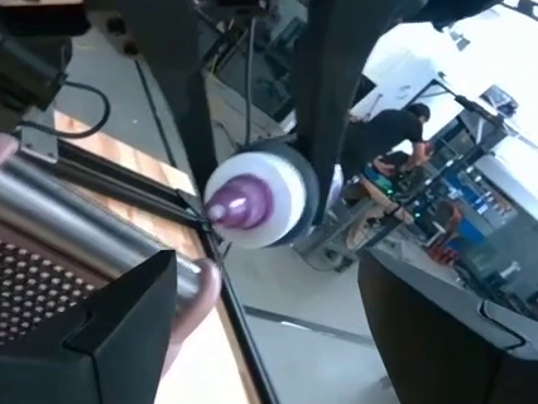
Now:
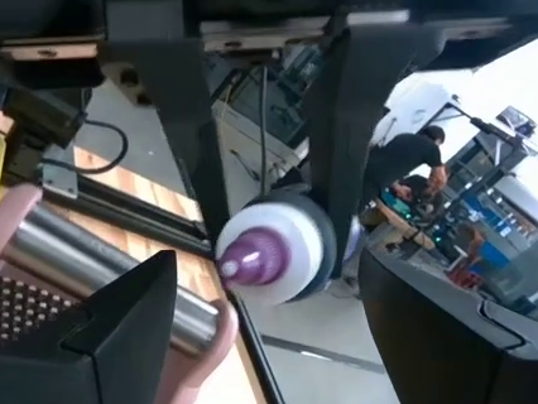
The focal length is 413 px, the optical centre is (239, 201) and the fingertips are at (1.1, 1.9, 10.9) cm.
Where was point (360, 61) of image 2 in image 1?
[346, 12]
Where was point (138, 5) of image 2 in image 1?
out of view
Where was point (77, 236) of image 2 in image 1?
[56, 189]
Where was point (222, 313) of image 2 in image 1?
[205, 272]
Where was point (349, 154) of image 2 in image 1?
[333, 102]
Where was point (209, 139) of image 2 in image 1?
[198, 91]
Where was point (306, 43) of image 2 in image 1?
out of view
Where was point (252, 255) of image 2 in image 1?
[239, 201]
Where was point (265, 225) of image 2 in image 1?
[252, 173]
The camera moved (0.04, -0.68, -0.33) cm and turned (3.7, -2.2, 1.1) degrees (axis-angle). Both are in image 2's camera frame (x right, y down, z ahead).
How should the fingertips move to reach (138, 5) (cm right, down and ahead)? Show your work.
Same point in image 1: out of view, so can't triangulate
Depth: about 11.3 cm
Right of the camera = (x - centre x) * depth / focal length = (138 - 239) * 11.3 / 413 = -2.8 cm
Down from the camera = (y - centre y) * depth / focal length = (5 - 201) * 11.3 / 413 = -5.4 cm
Offset = (right, down, depth) - fingertips = (-2.8, -5.4, 11.3) - (1.1, 1.9, 10.9) = (-3.9, -7.3, 0.4) cm
Would closing now pinch that exact spot? no
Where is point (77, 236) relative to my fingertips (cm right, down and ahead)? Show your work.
Same point in image 1: (56, 189)
Lens distortion: small
Without the rotation = (56, 189) rotated by (-3.7, 2.2, -1.1) degrees = (75, 219)
Parallax in y = 219 - 236 = -17 px
Pixels from centre = 219 - 201 = 18 px
Depth = (focal length * move down - pixels from centre * move ahead) / parallax = (413 * (-0.68) - 18 * (-0.33)) / (-17) = (-280.84 - (-5.94)) / (-17) = -274.9 / (-17) = 16.2 cm
Right of the camera = (x - centre x) * depth / focal length = (77 - 239) * 16.2 / 413 = -6.4 cm
Down from the camera = (y - centre y) * depth / focal length = (236 - 201) * 16.2 / 413 = 1.4 cm
Offset = (right, down, depth) - fingertips = (-6.4, 1.4, 16.2) - (1.1, 1.9, 10.9) = (-7.5, -0.5, 5.3) cm
Would closing now pinch that exact spot? no
